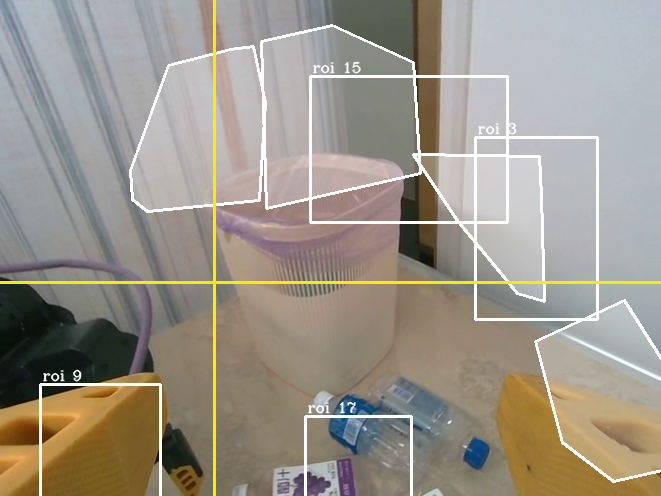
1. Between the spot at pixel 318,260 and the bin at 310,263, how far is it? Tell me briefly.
About 0.4 in, straight-line.
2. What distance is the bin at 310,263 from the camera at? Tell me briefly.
I'd say 19.1 in.
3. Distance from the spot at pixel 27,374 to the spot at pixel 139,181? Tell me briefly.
That's roughly 20.7 in.
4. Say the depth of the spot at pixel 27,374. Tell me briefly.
It's 11.8 in away.
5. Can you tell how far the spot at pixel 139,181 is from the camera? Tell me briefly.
The spot at pixel 139,181 sits about 29.9 in away.
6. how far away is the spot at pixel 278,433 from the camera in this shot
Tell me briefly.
The depth is 22.5 in.
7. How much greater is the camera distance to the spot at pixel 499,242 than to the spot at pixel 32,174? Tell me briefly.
The spot at pixel 499,242 sits 6.3 in further back.
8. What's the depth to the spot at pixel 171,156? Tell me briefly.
Estimated at 30.8 in.
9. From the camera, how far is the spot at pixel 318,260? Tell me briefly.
It's roughly 19.0 in from the lens.
